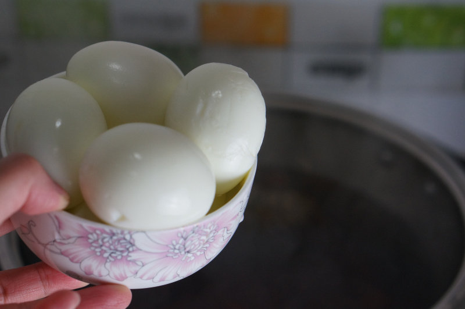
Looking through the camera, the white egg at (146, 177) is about 27cm away.
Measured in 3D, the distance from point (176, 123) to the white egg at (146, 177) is 3cm.
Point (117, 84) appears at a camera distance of 29cm.
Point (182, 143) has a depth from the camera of 28cm.
